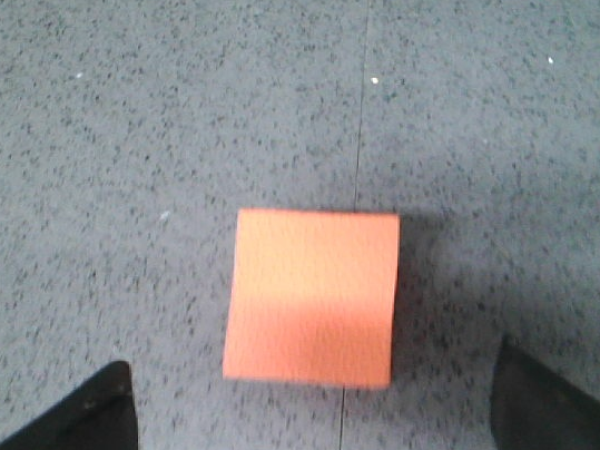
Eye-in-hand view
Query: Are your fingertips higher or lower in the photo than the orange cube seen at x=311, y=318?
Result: lower
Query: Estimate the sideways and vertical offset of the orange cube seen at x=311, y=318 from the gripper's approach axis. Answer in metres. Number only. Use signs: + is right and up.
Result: -0.001, -0.022
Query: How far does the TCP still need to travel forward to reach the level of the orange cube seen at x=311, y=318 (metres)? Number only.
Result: 0.075
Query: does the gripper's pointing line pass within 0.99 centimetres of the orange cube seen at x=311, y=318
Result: no
